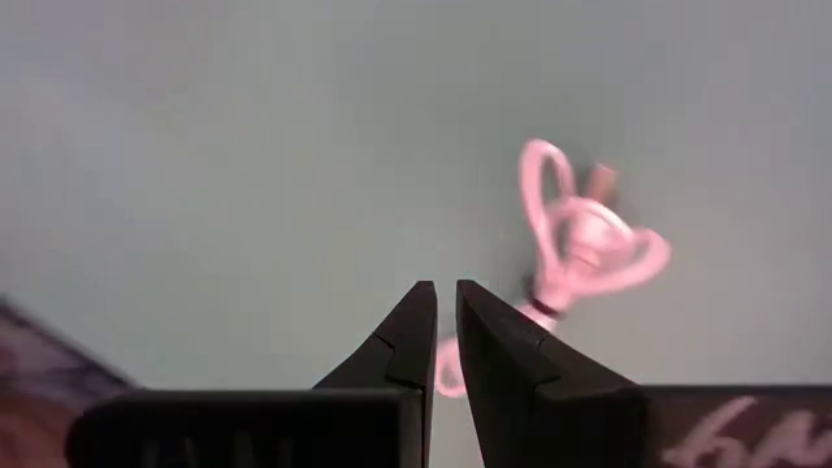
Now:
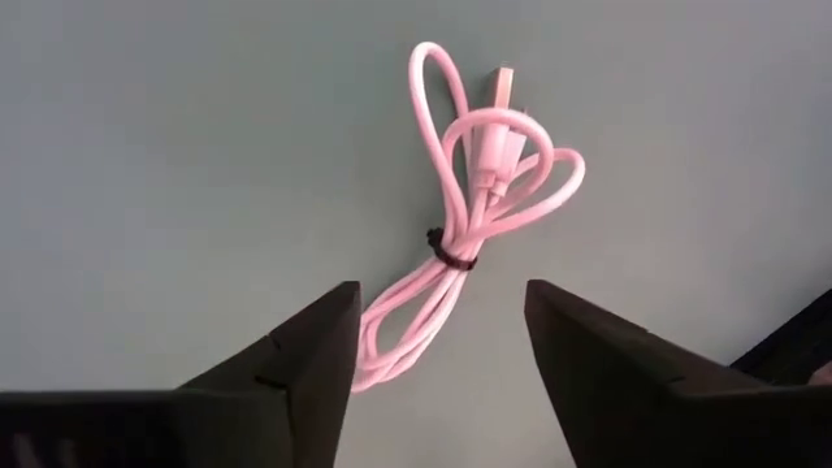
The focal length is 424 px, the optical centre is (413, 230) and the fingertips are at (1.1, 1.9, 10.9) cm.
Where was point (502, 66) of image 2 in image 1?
[603, 163]
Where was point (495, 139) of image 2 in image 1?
[588, 219]
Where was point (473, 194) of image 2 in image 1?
[568, 257]
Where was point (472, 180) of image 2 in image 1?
[568, 247]
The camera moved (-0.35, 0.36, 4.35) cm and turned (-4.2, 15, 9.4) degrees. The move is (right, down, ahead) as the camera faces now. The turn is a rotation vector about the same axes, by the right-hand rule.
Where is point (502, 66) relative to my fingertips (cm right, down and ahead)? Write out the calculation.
Match in image 1: (603, 163)
Lens distortion: small
Corrected for the turn = (603, 163) rotated by (4.2, -15, -9.4) degrees = (469, 117)
Disparity in y = 117 - 66 = 51 px
Pixels from centre = 117 - 230 = -113 px
Depth = (focal length * move down - pixels from centre * move ahead) / disparity = (424 * 0.36 - (-113) * 4.35) / 51 = (152.64 - (-491.55)) / 51 = 644.19 / 51 = 12.6 cm
Right of the camera = (x - centre x) * depth / focal length = (502 - 413) * 12.6 / 424 = 2.6 cm
Down from the camera = (y - centre y) * depth / focal length = (66 - 230) * 12.6 / 424 = -4.9 cm
Offset = (right, down, depth) - fingertips = (2.6, -4.9, 12.6) - (1.1, 1.9, 10.9) = (1.5, -6.8, 1.7) cm
Between the fingers? no
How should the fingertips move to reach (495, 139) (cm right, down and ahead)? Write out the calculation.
Match in image 1: (588, 219)
Lens distortion: small
Corrected for the turn = (588, 219) rotated by (4.2, -15, -9.4) degrees = (463, 172)
Disparity in y = 172 - 139 = 33 px
Pixels from centre = 172 - 230 = -58 px
Depth = (focal length * move down - pixels from centre * move ahead) / disparity = (424 * 0.36 - (-58) * 4.35) / 33 = (152.64 - (-252.3)) / 33 = 404.94 / 33 = 12.3 cm
Right of the camera = (x - centre x) * depth / focal length = (495 - 413) * 12.3 / 424 = 2.4 cm
Down from the camera = (y - centre y) * depth / focal length = (139 - 230) * 12.3 / 424 = -2.6 cm
Offset = (right, down, depth) - fingertips = (2.4, -2.6, 12.3) - (1.1, 1.9, 10.9) = (1.3, -4.5, 1.4) cm
Between the fingers? no
